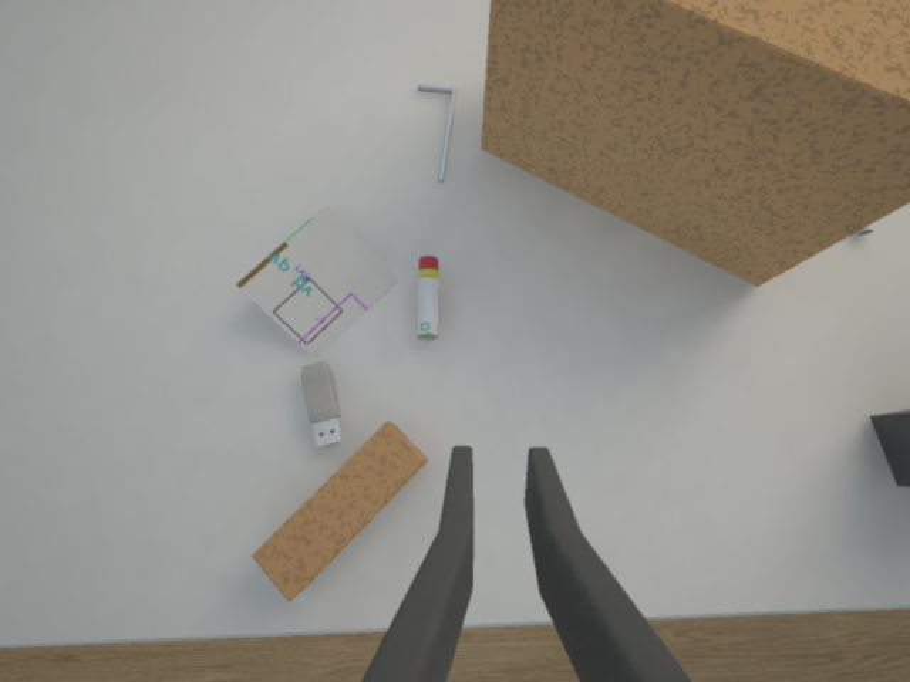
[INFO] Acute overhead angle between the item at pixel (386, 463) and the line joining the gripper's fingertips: 46 degrees
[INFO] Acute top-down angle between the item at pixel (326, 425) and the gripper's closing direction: 74 degrees
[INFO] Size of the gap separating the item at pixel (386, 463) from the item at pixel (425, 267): 4.4 cm
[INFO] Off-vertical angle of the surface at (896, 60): 90 degrees
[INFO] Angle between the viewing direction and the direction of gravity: 14 degrees
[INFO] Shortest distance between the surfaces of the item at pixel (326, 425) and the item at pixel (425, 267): 4.7 cm
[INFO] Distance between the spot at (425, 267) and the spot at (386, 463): 10.0 cm
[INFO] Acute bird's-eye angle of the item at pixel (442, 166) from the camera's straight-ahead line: 10 degrees
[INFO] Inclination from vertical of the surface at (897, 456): 0 degrees
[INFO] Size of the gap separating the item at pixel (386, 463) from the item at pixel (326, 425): 1.1 cm
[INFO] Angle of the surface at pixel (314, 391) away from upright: 90 degrees
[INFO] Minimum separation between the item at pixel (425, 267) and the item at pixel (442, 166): 5.0 cm
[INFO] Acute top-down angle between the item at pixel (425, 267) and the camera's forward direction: 3 degrees
